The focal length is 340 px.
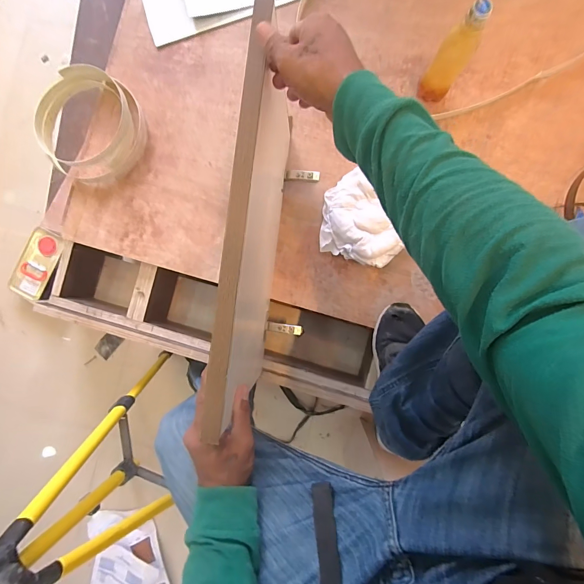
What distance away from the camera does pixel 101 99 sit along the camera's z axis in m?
0.74

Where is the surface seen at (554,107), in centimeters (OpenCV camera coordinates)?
(51.9, -36.4, 68.1)

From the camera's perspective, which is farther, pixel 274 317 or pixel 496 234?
pixel 274 317

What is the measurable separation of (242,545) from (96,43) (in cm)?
137.8

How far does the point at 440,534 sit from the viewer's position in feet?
1.06

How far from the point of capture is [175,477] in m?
0.47

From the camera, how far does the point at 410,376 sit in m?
0.53

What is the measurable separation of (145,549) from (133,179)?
1.06 meters

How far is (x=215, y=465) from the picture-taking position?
0.40m

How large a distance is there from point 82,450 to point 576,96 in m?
1.15

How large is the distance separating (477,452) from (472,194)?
242 millimetres

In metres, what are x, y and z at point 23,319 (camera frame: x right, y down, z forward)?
(-0.934, 0.095, 1.187)

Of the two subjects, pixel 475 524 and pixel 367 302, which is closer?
pixel 475 524

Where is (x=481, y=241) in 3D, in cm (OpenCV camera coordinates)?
(13.4, -3.6, 24.3)

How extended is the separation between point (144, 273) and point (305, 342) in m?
0.41

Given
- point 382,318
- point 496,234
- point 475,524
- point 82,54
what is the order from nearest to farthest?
point 496,234
point 475,524
point 382,318
point 82,54

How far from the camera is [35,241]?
0.84 m

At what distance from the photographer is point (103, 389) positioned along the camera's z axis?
1101mm

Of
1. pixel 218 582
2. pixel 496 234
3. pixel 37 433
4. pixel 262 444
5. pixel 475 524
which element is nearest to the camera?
pixel 496 234

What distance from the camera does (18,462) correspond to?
1.31 meters

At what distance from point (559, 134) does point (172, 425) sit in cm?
89.4

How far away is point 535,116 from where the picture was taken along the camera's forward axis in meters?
0.68
